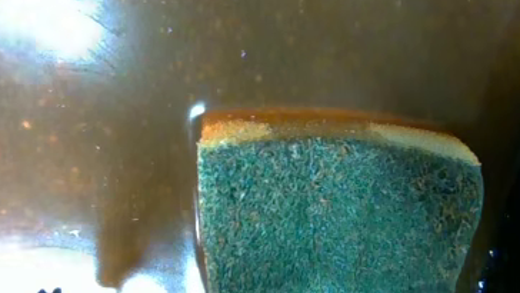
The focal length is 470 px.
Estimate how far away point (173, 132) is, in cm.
10.3
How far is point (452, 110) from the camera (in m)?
0.110
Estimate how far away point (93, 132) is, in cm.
10.1
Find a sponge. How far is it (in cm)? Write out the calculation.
Position in the image: (340, 192)
Opposite edges: (206, 263), (462, 261)
Size in the image = √((462 − 206)² + (263 − 261)²) = 256 px
Actual size ≈ 5.7 cm
Distance from the camera = focal length × actual size ÷ size in the image = 470 × 5.7 ÷ 256 = 10.5 cm
